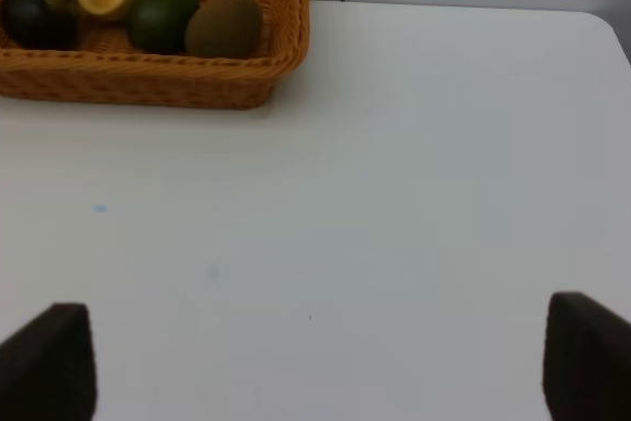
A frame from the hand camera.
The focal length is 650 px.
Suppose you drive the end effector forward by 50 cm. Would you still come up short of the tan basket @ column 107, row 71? nope
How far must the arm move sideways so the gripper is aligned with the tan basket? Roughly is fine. 14 cm left
